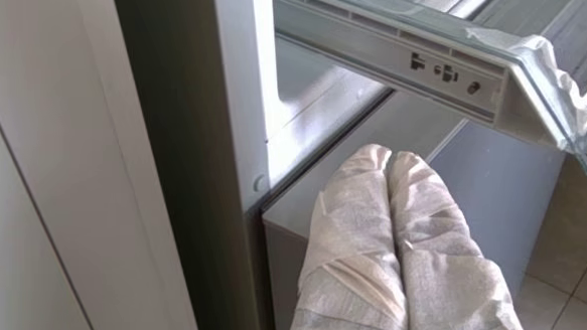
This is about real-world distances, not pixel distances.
The direct distance between the spot at (64, 286) and the spot at (282, 269) works out to 0.144 m.
The vector from the spot at (579, 285) to the spot at (357, 29) has a length of 1.146 m.
Measured from the camera, the farther of the spot at (243, 12) and the spot at (282, 269) is the spot at (282, 269).
The z-distance from the camera to the spot at (64, 286) is 0.322 m.
